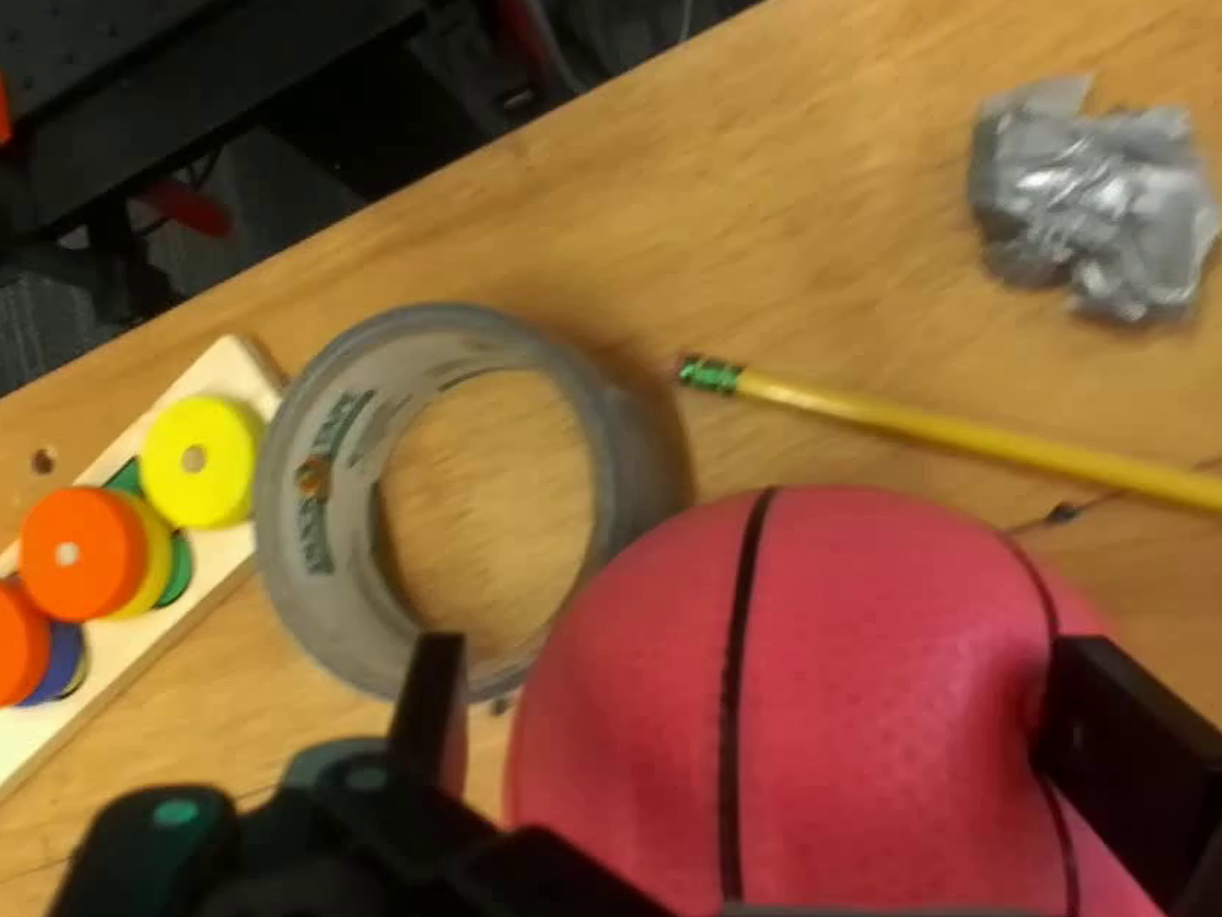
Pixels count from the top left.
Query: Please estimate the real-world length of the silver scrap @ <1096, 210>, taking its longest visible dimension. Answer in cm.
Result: 5.2 cm
